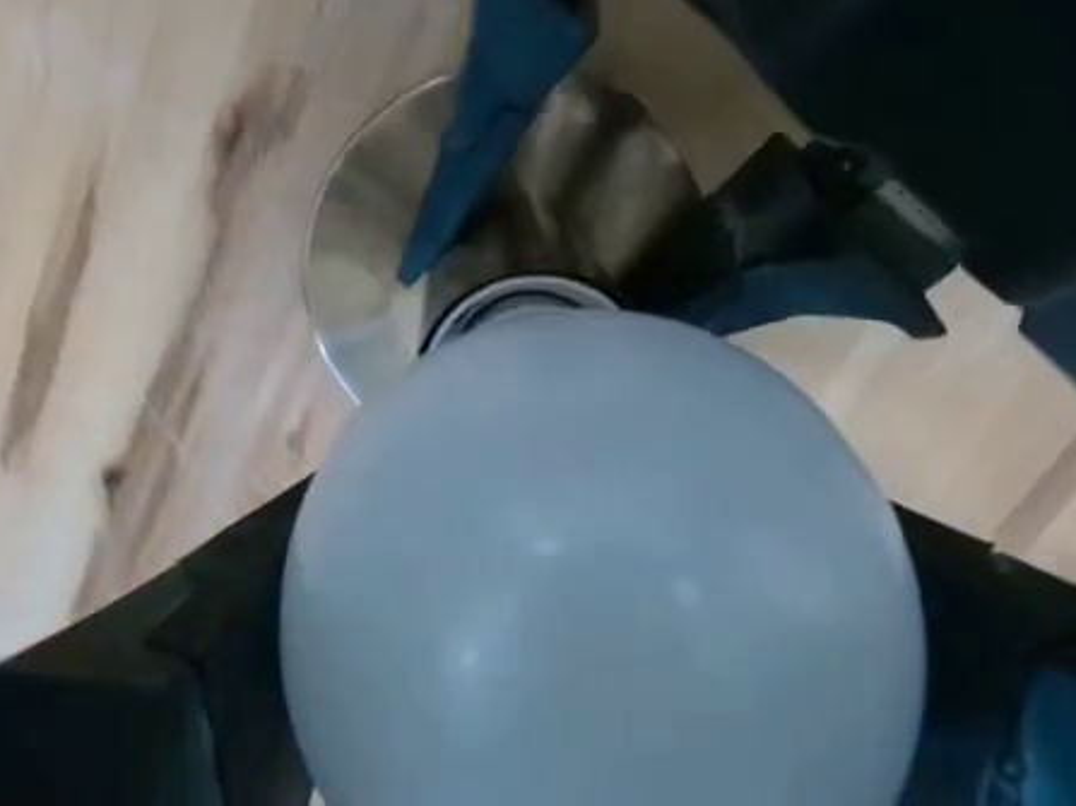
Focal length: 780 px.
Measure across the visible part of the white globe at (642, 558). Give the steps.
Physical size ≈ 5.7 cm
Opposite edges: (290, 558), (906, 558)
Size in the image = 906 - 290 = 616 px
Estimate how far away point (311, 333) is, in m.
0.212
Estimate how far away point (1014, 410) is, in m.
0.225
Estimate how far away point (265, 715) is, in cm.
7.3
